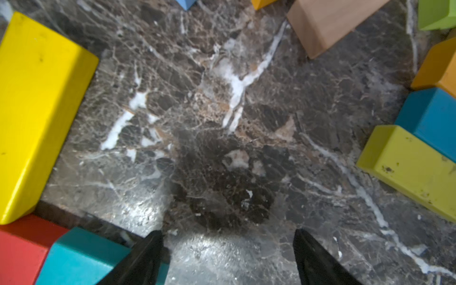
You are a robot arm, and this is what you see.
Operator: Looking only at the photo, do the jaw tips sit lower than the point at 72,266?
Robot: no
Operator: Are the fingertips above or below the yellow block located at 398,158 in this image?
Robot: below
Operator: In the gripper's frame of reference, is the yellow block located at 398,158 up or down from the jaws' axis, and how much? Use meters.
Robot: up by 0.038 m
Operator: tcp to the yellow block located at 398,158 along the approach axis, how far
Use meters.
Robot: 0.022 m
